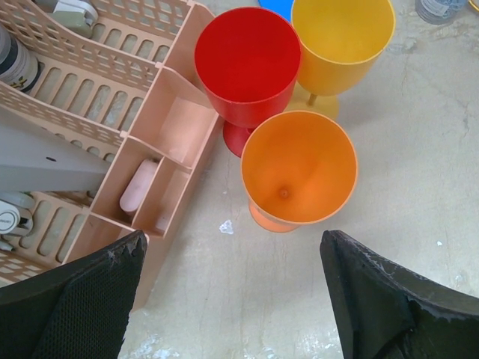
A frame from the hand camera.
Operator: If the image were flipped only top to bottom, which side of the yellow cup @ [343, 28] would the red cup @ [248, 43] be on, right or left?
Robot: Left.
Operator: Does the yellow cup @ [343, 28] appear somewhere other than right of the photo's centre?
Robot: No.
